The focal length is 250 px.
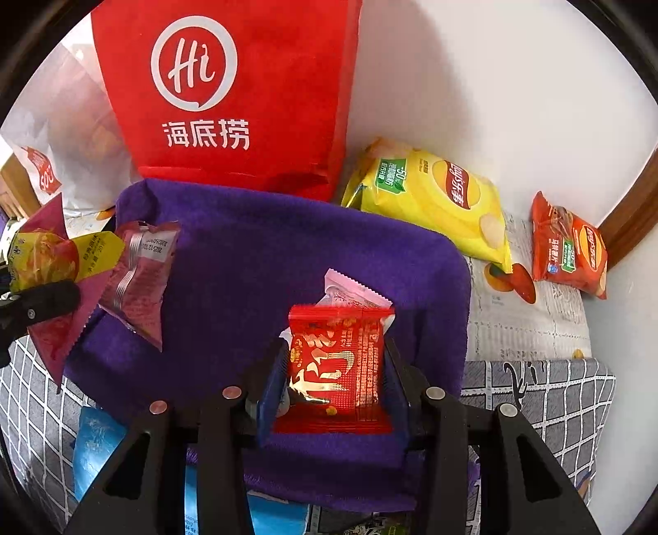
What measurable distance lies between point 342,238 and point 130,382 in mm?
212

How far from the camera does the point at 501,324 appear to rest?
20.1cm

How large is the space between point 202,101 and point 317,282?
17.2cm

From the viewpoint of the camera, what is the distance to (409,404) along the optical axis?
2.85 inches

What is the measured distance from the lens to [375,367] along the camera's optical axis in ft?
0.327

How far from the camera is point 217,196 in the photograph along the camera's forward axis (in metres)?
0.207

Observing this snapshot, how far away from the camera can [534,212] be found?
0.827ft

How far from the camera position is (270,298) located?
7.38 inches

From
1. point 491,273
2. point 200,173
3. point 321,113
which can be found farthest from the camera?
point 491,273

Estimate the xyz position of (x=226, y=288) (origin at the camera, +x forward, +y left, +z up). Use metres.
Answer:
(0.189, 0.085, -0.006)

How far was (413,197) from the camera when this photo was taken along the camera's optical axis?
21.0 cm

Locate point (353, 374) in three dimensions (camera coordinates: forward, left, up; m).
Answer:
(0.098, -0.008, -0.038)

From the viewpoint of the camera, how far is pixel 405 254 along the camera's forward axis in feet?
0.660

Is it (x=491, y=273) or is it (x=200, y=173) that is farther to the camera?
(x=491, y=273)

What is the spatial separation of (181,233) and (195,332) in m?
0.104

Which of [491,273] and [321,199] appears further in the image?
[491,273]

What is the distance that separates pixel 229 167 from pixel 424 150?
0.214 meters

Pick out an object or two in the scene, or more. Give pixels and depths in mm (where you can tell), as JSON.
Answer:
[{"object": "foil packet", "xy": [140, 276], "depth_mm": 143}, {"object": "cloth", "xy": [287, 247], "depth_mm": 208}, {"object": "small red packet", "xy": [338, 361], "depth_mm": 100}, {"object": "pale pink candy", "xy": [348, 290], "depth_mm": 182}, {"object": "held snack bag", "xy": [46, 254]}, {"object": "yellow chip bag", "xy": [436, 198], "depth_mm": 213}]
